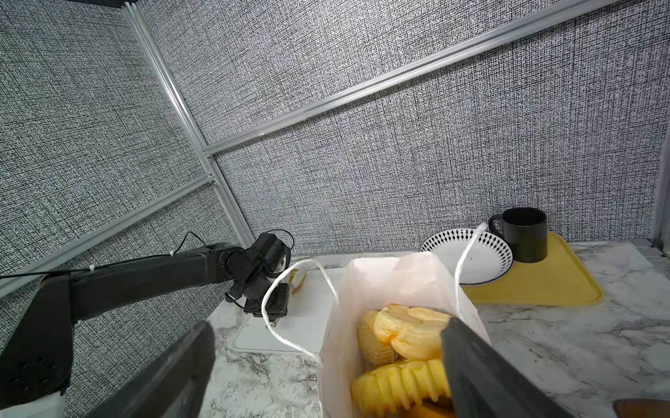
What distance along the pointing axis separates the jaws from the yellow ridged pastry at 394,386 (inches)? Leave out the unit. 3.3
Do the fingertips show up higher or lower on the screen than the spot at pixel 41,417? higher
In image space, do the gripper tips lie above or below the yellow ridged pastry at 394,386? above
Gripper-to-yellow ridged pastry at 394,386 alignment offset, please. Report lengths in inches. 2.9 right; 7.7 down
